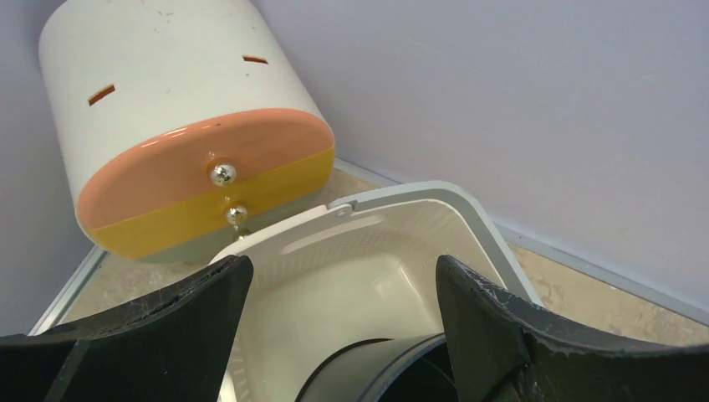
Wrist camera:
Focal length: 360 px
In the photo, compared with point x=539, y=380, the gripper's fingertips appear higher.
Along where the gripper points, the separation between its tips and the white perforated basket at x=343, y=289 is 6.1 inches.
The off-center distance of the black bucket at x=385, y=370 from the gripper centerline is 0.9 inches to the right.
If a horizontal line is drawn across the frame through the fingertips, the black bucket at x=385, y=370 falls below it.
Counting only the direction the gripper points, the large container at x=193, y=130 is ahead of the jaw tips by 4.7 inches.
